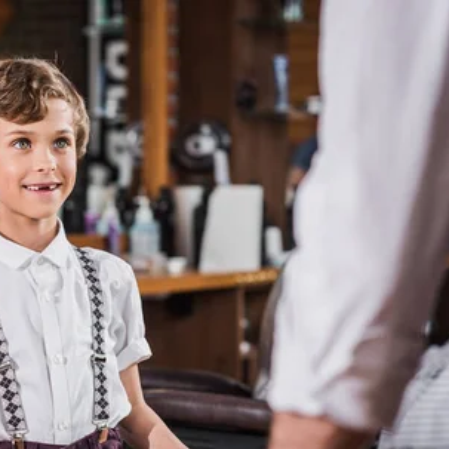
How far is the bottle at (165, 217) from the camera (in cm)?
572.7
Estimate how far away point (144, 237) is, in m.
5.52
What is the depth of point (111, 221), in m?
5.54
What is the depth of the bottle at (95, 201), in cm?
608.6
